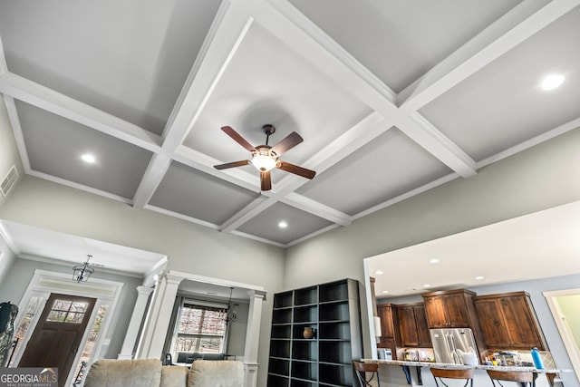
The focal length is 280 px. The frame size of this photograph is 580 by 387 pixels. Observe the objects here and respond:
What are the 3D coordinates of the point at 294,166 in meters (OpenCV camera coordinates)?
(0.04, -0.27, 2.82)

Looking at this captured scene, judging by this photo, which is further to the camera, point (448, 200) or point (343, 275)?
point (343, 275)

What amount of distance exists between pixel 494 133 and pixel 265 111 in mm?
2337

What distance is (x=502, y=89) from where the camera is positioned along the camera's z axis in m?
2.38

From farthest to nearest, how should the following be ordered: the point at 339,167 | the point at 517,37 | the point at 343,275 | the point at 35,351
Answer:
1. the point at 35,351
2. the point at 343,275
3. the point at 339,167
4. the point at 517,37

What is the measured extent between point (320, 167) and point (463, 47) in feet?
5.67

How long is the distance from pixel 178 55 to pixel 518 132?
331 cm

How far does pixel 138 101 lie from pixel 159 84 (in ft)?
1.21

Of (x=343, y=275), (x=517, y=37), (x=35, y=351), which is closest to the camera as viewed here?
(x=517, y=37)

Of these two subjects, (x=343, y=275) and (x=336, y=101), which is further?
(x=343, y=275)

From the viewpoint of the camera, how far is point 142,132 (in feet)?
9.93

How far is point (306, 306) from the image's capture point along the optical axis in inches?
186

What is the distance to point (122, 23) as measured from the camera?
2076 millimetres

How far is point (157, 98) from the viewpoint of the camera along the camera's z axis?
268 cm

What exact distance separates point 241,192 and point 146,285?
4.00 m

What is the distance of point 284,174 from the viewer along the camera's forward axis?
3707mm

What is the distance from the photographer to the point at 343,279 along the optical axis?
4.29 meters

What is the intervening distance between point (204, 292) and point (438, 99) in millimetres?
7225

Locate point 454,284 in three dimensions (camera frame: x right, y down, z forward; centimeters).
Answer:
(392, 216, 665)

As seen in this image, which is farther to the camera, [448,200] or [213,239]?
[213,239]

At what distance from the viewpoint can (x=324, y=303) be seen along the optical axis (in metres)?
4.33

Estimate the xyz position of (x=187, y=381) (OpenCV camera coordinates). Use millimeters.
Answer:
(-1199, 2187, 3256)

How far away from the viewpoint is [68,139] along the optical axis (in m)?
3.21
